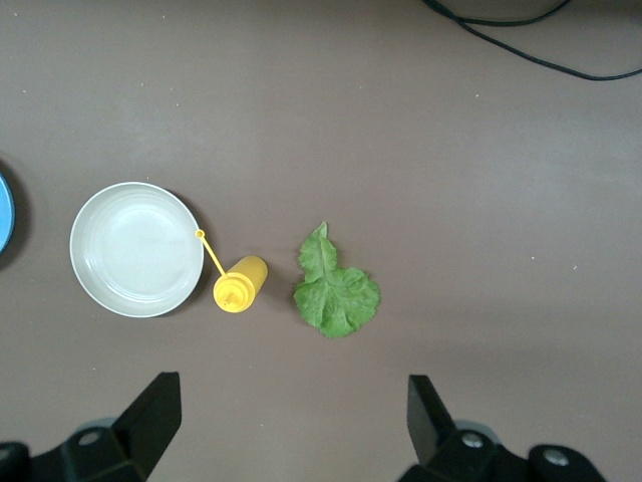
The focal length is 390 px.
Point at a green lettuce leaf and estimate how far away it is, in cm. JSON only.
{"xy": [337, 292], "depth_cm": 56.4}
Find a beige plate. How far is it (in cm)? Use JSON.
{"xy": [136, 191], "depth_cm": 55.6}
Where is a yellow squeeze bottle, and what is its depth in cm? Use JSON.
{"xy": [240, 284], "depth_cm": 42.8}
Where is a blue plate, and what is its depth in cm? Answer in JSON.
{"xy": [5, 211], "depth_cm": 56.3}
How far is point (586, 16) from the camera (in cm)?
53.0
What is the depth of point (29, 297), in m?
0.591
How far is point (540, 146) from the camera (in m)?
0.547
